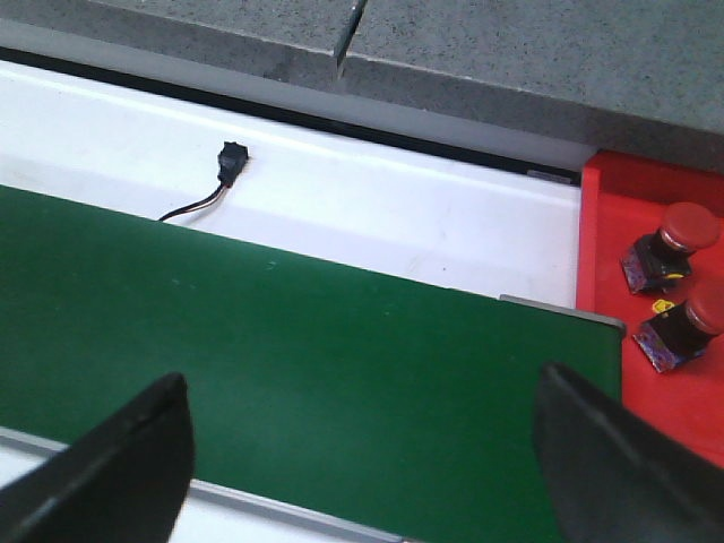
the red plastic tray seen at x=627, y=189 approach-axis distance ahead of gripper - 35.4 centimeters
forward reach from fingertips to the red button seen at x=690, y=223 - 25.1 centimeters
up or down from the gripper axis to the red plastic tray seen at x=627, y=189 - down
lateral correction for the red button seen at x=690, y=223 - right
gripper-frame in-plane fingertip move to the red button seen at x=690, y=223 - 21.7 centimeters to the right, 3.6 centimeters down
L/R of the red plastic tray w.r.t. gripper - right
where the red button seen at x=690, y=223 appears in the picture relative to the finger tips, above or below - above
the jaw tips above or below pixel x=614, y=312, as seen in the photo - below
